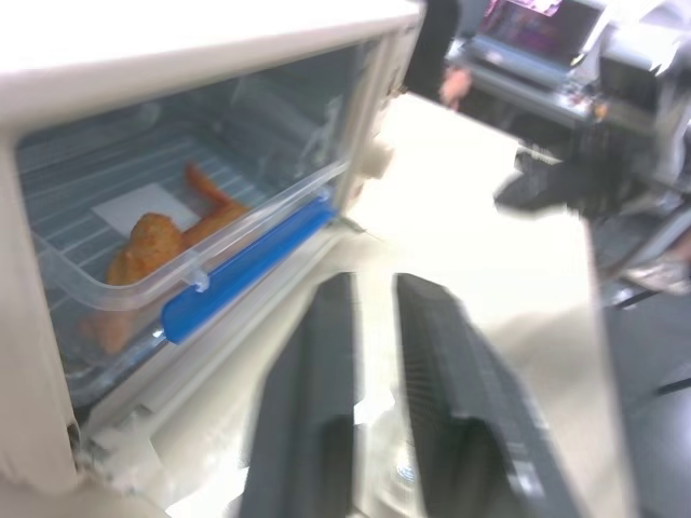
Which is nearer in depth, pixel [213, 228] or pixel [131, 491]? pixel [131, 491]
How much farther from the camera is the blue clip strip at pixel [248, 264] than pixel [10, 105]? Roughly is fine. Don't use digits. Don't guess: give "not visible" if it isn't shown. one hundred sixty-eight millimetres
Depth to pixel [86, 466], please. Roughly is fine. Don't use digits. one hundred eighty-eight millimetres
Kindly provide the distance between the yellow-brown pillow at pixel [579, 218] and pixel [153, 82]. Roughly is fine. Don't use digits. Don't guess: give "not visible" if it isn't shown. not visible
